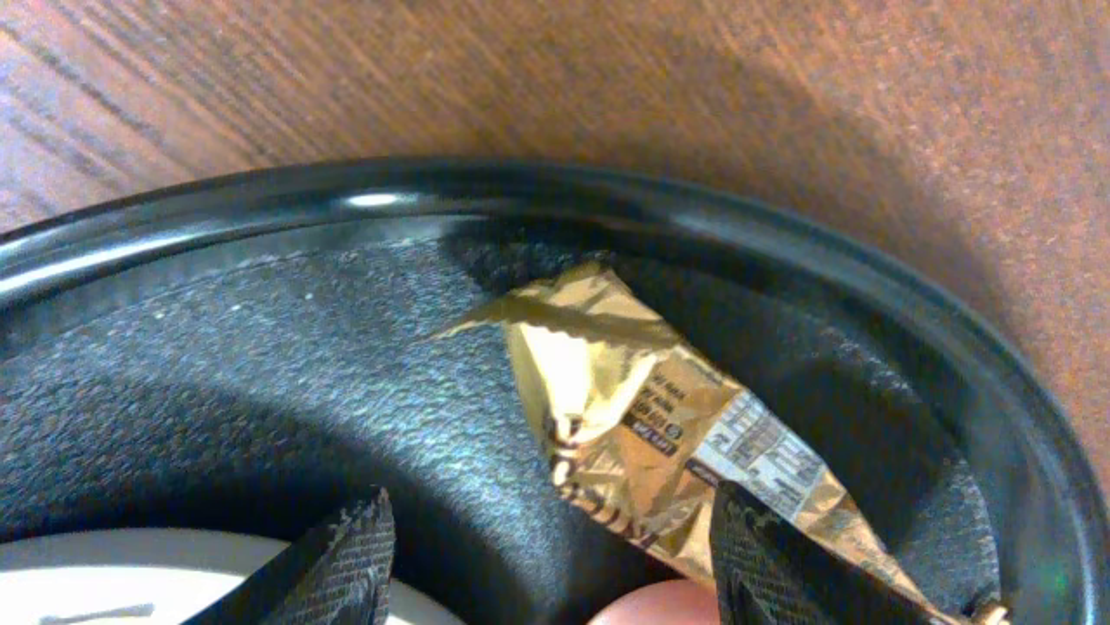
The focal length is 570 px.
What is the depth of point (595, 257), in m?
0.113
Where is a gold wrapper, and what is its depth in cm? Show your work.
Pixel: (652, 427)
Opposite edges: (641, 546), (762, 407)
Size in the image = √((762 - 641)² + (546 - 407)²) = 184 px
Physical size ≈ 3.8 cm
Distance = focal length × physical size / size in the image = 570 × 3.8 / 184 = 11.8 cm
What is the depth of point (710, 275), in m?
0.118
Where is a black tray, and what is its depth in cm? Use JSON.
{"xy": [229, 389], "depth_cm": 10.9}
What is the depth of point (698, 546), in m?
0.120
